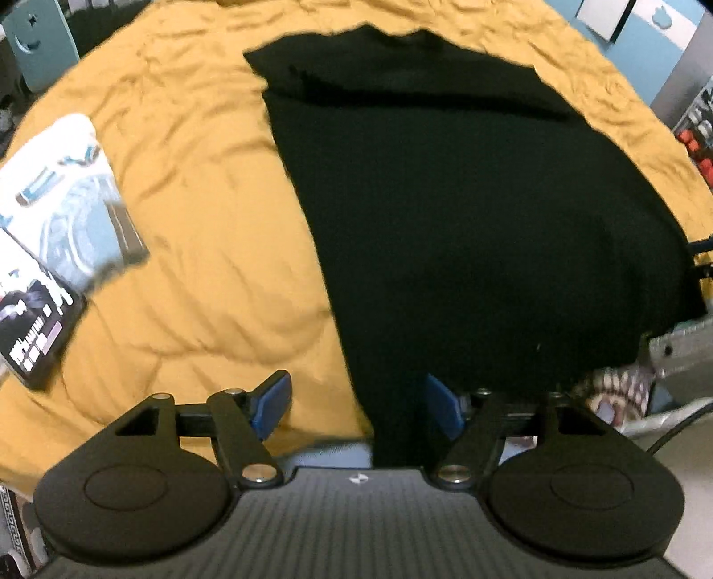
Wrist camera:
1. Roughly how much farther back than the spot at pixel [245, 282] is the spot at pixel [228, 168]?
8 cm
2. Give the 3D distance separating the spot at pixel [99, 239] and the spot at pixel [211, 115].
20 cm
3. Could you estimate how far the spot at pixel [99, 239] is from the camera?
17 cm
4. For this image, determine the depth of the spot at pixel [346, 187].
22 cm
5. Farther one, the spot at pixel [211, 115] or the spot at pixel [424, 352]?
The spot at pixel [211, 115]
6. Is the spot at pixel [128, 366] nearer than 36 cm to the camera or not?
Yes
